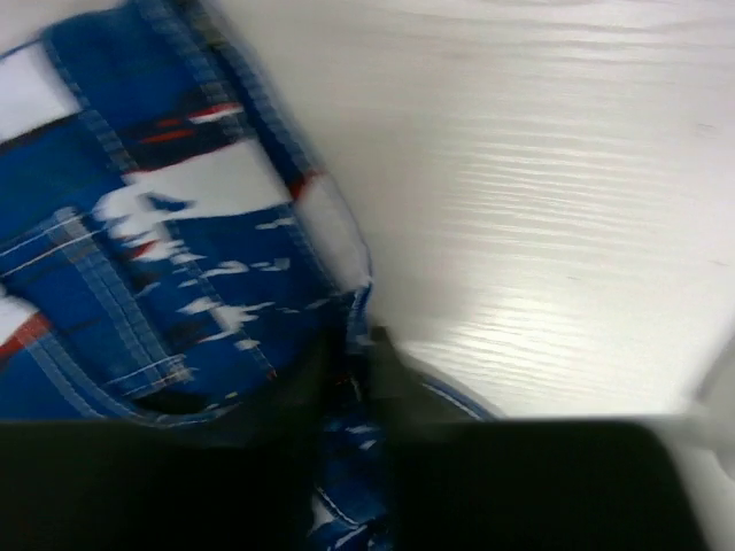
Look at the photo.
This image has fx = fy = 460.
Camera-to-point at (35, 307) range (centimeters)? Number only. 12.9
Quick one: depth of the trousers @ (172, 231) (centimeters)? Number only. 12.4
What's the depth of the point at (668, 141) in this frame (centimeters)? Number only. 12.0
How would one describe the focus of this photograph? Blurry
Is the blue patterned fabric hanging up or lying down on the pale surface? Lying down
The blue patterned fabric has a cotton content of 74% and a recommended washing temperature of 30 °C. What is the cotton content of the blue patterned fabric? The cotton content of the fabric is 74%.
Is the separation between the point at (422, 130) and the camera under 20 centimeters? Yes.
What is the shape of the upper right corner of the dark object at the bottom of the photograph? The corner is rounded.
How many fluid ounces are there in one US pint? 16 US fluid ounces
